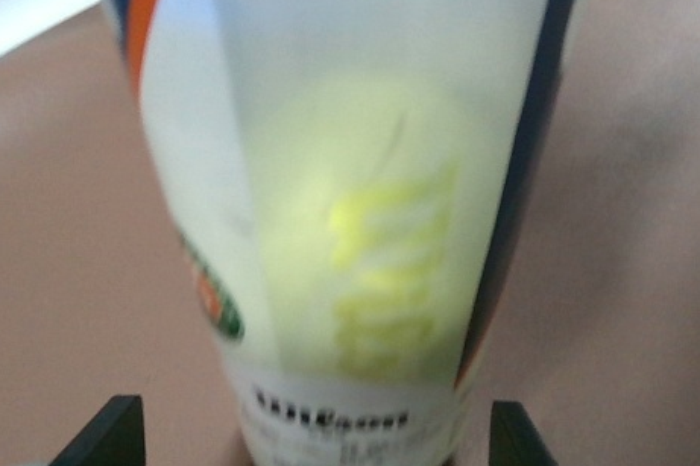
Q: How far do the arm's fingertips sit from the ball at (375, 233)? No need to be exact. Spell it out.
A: four inches
